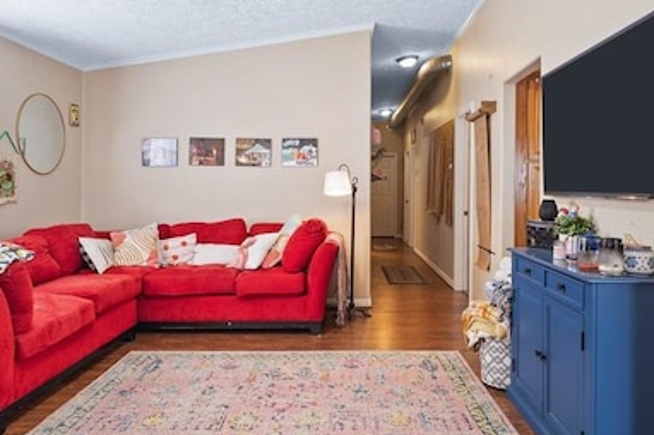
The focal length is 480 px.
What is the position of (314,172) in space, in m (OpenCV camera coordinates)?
(-0.15, -0.49, 5.01)

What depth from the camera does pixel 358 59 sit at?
4.92 metres

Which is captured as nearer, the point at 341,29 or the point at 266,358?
the point at 266,358

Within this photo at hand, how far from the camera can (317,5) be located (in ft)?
13.6

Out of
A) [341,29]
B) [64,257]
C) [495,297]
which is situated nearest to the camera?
[495,297]

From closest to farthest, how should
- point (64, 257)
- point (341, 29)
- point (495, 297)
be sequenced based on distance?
point (495, 297) < point (64, 257) < point (341, 29)

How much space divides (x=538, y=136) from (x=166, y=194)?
365cm

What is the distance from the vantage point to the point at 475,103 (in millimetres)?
4749

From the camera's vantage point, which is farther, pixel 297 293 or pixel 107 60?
pixel 107 60

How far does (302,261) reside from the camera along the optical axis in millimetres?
4170

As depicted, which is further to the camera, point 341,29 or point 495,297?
point 341,29

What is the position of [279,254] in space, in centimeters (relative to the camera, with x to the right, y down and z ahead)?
(-44, 32, 438)

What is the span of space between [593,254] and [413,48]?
14.5ft

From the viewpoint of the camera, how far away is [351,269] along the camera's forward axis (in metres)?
4.86

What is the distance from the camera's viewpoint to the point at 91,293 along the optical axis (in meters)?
3.38

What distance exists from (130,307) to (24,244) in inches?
37.8

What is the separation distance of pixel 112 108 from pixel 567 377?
4835 mm

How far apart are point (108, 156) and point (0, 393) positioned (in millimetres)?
3218

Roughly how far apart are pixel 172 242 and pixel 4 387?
7.51 ft

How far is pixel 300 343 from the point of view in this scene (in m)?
3.92

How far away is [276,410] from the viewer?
2.72 m

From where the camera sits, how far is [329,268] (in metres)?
4.18

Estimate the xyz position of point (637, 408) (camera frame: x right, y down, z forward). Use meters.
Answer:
(1.20, 0.74, 2.00)
